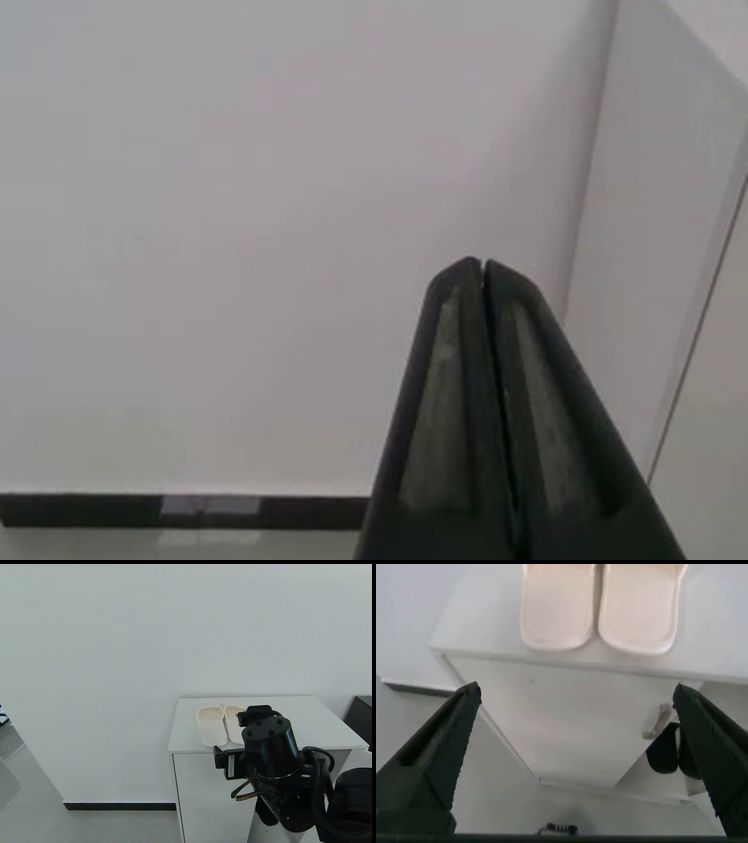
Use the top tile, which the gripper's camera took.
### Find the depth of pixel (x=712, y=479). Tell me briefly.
Pixel (x=712, y=479) sits 50.9 centimeters from the camera.

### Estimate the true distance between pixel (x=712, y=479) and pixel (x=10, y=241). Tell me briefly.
Pixel (x=712, y=479) and pixel (x=10, y=241) are 66.3 centimeters apart.

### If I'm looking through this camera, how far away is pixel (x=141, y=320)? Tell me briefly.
The camera is separated from pixel (x=141, y=320) by 81.0 centimeters.

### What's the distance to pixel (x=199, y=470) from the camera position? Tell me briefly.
Seen from the camera, pixel (x=199, y=470) lies at a depth of 94.8 centimeters.

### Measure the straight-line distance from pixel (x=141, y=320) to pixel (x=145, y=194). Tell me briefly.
The segment joining pixel (x=141, y=320) and pixel (x=145, y=194) has a length of 15.5 centimeters.

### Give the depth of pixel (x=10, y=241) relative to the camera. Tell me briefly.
Pixel (x=10, y=241) is at a depth of 75.6 centimeters.

